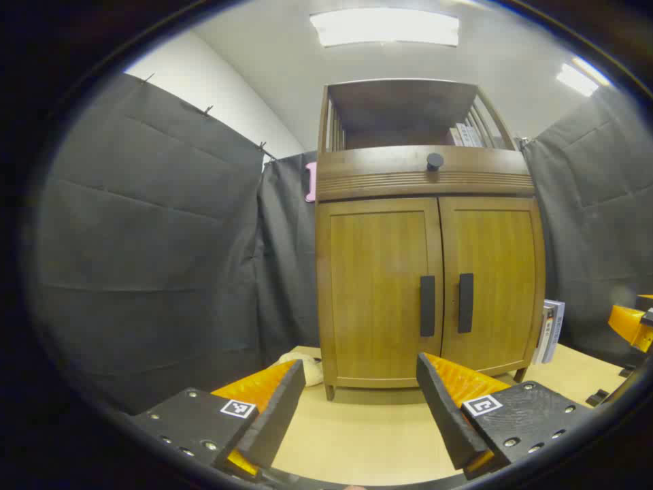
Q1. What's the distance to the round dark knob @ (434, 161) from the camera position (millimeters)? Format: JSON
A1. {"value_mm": 446}

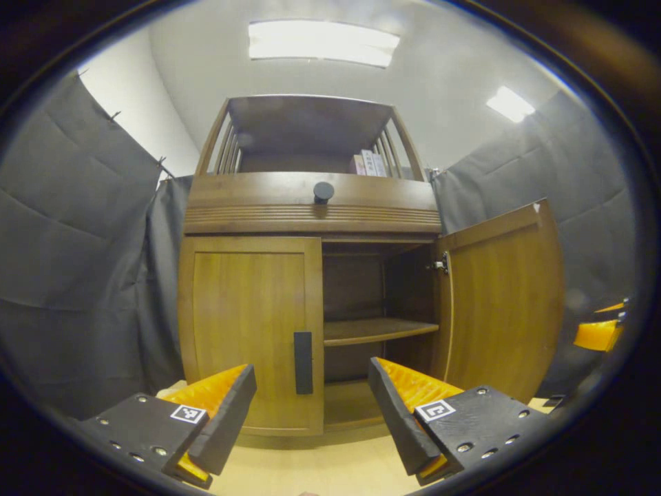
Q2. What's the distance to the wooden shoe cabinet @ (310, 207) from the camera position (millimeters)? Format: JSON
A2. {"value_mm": 473}

